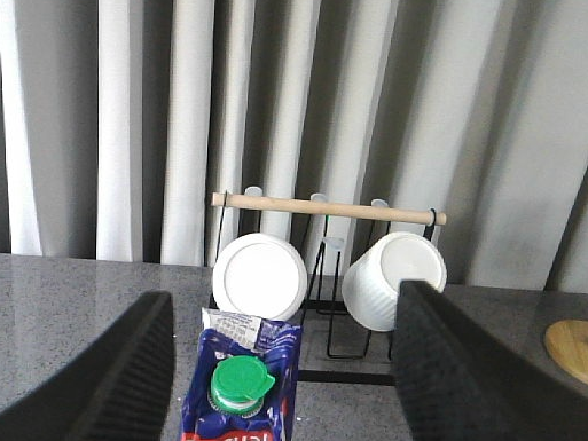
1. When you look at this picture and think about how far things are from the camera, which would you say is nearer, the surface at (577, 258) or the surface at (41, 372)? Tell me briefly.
The surface at (41, 372).
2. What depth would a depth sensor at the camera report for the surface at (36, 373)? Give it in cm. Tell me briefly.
The depth is 57.3 centimeters.
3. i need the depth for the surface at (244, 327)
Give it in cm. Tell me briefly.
Close to 35.8 centimeters.
